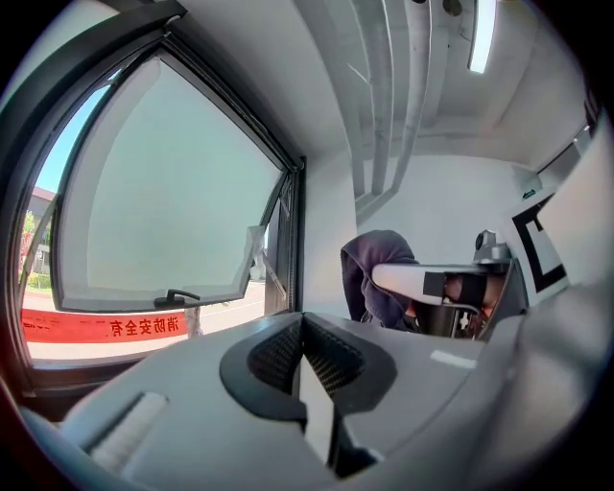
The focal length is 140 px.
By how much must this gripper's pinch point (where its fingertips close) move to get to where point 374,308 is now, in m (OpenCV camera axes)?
(0.069, 0.018, 0.037)

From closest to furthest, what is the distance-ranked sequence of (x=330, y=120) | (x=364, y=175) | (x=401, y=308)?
(x=401, y=308), (x=330, y=120), (x=364, y=175)

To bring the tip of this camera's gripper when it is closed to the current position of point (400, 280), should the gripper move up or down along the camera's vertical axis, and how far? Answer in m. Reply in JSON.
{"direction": "up", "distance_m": 0.020}

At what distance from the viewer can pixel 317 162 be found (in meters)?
0.760

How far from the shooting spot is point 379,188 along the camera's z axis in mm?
1420

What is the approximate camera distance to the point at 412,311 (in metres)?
0.127

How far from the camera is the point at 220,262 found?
59.8cm

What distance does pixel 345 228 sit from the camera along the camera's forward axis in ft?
2.090

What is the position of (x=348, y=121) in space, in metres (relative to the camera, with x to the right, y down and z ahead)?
(0.232, -0.684, 0.640)

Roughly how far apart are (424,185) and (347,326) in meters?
1.963

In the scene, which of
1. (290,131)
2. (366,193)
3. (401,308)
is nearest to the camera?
(401,308)

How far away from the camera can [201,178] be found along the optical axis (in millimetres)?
430

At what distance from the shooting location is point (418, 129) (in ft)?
2.151

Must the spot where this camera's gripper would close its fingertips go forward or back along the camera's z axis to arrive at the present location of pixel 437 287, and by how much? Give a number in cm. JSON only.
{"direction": "back", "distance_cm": 2.2}

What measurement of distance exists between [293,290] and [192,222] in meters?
0.502

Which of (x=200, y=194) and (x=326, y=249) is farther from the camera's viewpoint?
(x=326, y=249)

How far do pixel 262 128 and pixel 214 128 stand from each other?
7.12 inches

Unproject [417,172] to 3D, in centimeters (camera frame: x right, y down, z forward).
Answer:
(133.0, -87.3, 137.5)

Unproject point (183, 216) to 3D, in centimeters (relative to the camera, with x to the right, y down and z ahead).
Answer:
(-42.8, -10.0, 41.1)

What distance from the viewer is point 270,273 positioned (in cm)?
72.7

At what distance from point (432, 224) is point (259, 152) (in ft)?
5.568

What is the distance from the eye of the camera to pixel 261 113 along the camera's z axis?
409mm

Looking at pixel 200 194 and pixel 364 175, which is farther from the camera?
pixel 364 175

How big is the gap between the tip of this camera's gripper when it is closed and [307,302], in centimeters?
58.7

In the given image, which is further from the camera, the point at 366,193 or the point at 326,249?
the point at 366,193

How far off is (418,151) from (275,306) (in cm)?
233.1

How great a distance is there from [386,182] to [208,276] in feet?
5.942
